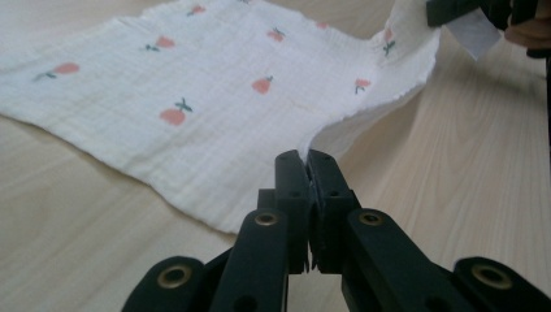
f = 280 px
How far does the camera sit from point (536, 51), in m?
0.276 m
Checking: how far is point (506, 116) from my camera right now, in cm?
27.9 cm
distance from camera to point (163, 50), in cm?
24.5 cm
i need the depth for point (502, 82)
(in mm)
326 mm
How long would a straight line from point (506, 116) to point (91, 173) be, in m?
0.358 m
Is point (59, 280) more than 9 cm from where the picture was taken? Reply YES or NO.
YES
